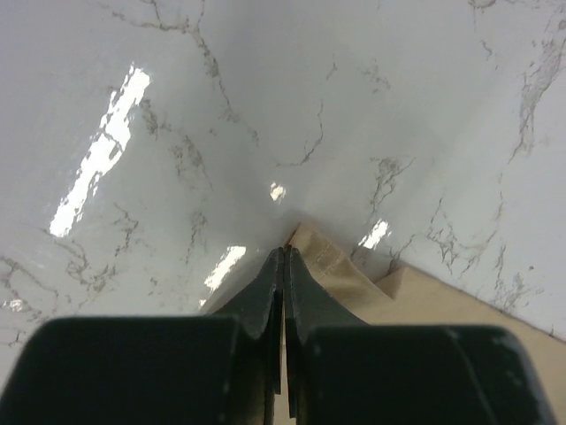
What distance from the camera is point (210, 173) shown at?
0.444ft

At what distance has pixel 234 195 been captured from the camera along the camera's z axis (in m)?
0.142

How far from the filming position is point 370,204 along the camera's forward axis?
0.160 meters

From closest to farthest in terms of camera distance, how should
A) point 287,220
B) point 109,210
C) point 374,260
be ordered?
point 109,210, point 287,220, point 374,260

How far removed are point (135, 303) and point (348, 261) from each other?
10.0 cm

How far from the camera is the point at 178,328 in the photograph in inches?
1.31

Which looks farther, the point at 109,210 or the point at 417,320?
the point at 417,320

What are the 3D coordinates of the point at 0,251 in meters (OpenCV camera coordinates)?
(-0.108, 0.014, 0.129)

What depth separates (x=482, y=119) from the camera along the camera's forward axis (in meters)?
0.154

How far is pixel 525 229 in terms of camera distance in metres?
0.192

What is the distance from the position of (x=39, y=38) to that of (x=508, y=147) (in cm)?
19.3

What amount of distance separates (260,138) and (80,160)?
65 mm

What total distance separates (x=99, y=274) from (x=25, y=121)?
0.209 ft

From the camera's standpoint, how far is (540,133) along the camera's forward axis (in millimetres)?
166

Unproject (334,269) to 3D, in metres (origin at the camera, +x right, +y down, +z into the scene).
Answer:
(0.023, 0.027, 0.171)

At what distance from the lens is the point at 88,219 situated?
0.132 m

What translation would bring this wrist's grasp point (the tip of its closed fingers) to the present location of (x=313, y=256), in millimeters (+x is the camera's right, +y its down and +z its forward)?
(14, 1, 15)

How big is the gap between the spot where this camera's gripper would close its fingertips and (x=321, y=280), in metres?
0.033

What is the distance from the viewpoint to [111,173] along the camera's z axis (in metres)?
0.127

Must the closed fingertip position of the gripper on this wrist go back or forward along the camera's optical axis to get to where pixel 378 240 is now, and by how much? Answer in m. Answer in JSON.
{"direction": "forward", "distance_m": 0.021}

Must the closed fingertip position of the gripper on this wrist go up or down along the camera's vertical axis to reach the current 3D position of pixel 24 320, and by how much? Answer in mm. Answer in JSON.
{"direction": "down", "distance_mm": 26}

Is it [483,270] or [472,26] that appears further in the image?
[483,270]

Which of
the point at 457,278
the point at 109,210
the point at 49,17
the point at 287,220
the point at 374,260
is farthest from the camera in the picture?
the point at 457,278

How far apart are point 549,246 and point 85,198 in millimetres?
244

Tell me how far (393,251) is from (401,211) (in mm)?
22

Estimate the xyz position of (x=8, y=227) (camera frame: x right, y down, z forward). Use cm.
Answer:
(-10.3, 0.5, 12.6)

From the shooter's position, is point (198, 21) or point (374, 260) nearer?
point (198, 21)
